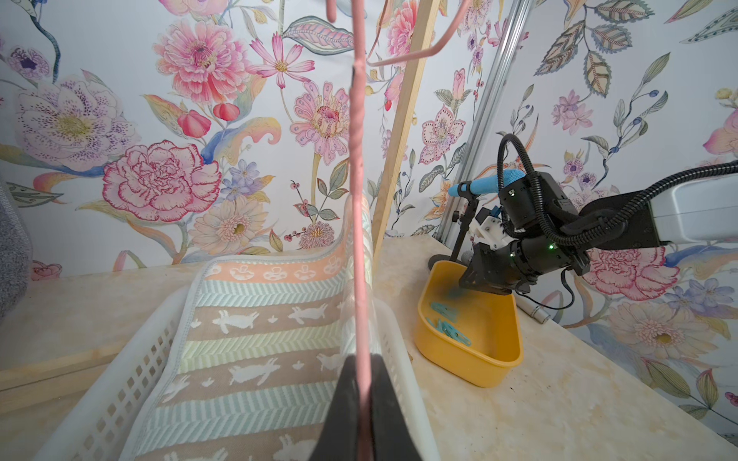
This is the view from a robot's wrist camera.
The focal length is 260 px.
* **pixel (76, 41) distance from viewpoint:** 32.1 cm
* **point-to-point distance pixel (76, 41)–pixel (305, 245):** 45.7 cm
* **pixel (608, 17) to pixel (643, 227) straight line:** 55.5 cm
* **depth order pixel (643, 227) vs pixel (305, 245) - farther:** pixel (305, 245)
